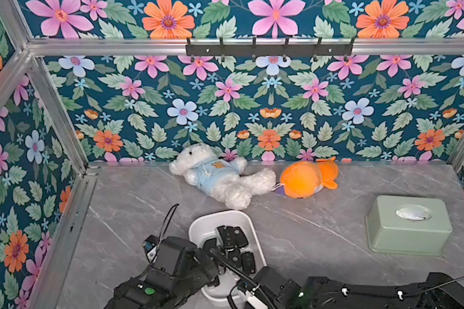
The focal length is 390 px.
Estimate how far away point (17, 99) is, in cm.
95.6
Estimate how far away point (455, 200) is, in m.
1.131
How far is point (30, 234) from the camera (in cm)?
101.4
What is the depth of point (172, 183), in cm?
117.0
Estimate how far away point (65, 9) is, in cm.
89.1
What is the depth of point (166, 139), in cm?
119.2
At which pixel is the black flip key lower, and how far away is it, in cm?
(231, 238), 101.4 cm
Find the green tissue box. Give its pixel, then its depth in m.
(420, 226), 0.971 m
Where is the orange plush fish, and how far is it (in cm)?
(299, 179), 109.1 cm
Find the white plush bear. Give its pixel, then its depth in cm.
(227, 182), 105.3 cm
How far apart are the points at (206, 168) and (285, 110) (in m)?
0.285
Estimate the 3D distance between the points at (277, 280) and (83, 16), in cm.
74.1
